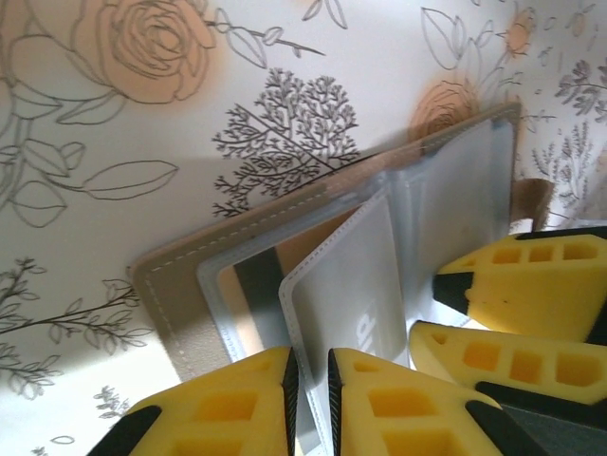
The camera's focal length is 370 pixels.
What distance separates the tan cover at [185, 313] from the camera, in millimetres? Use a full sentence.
Measured from the camera, the tan cover at [185, 313] is 98 millimetres away.
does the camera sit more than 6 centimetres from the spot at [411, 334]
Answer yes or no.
Yes.
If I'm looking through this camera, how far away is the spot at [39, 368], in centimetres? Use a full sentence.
Relative to the camera, the spot at [39, 368] sits at a depth of 8.6 centimetres.
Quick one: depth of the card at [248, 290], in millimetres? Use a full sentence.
Measured from the camera, the card at [248, 290] is 99 millimetres away.
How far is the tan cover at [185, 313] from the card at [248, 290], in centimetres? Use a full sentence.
A string stretched from the tan cover at [185, 313] to the card at [248, 290] would measure 1.8 centimetres.
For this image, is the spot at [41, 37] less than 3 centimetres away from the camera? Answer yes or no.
No.
